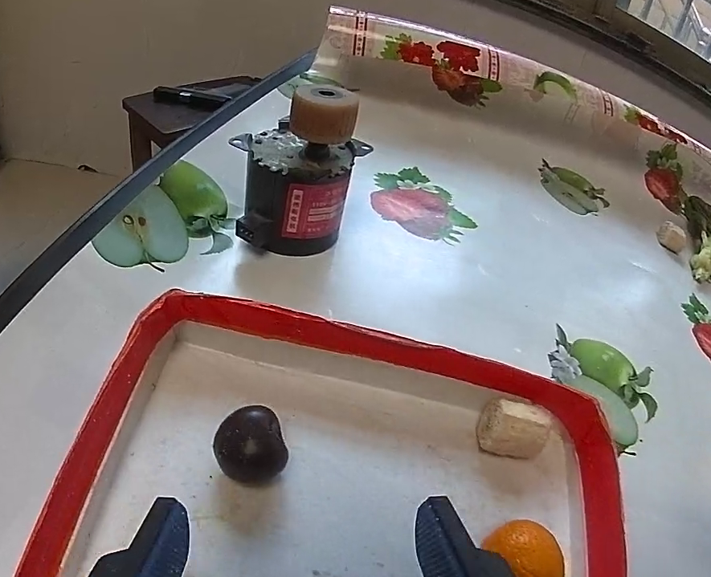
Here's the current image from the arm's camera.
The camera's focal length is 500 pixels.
Of the point at (x=670, y=398) and the point at (x=506, y=217), the one nearer the lens is the point at (x=670, y=398).
As for the point at (x=490, y=367) and the point at (x=120, y=386), the farther away is the point at (x=490, y=367).
The photo places the point at (x=322, y=461) at a depth of 19 centimetres.
Out of the point at (x=567, y=404) and the point at (x=47, y=125), the one further from the camera is the point at (x=47, y=125).
The estimated distance from the point at (x=120, y=386) to the point at (x=670, y=398) is 31 centimetres.
The point at (x=322, y=461) and the point at (x=47, y=125) sit about 187 centimetres from each other.
The Euclidean distance from the point at (x=490, y=367) to the point at (x=506, y=217) measures 19 centimetres.
